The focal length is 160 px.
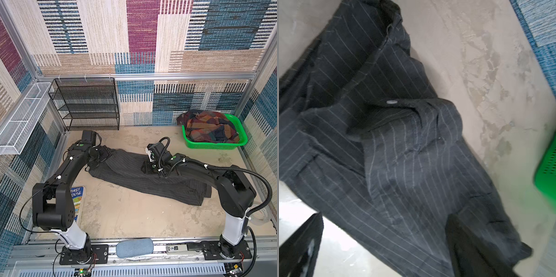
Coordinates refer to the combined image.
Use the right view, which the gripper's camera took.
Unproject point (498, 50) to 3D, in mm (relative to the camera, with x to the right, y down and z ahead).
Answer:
(142, -151, 317)

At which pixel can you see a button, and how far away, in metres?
(390, 102), 0.160 metres

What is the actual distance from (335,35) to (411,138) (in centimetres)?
11.7

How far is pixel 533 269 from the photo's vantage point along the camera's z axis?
661mm

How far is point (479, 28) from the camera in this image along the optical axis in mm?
279

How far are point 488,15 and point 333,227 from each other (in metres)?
0.395

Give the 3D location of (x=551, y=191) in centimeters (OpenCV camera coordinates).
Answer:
(32.3, 12.3, 47.3)

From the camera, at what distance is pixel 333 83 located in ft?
0.474

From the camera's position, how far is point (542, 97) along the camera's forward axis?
446 mm

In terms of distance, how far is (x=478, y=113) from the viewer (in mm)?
319

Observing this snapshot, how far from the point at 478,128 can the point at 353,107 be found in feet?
0.817

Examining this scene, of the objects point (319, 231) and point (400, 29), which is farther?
point (400, 29)

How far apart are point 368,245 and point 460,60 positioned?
0.988ft

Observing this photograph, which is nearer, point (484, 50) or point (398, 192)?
point (398, 192)

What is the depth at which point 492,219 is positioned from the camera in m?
0.378

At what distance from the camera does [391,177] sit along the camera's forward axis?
0.657ft

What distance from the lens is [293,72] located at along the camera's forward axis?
0.406 feet

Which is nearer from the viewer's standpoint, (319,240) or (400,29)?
(319,240)
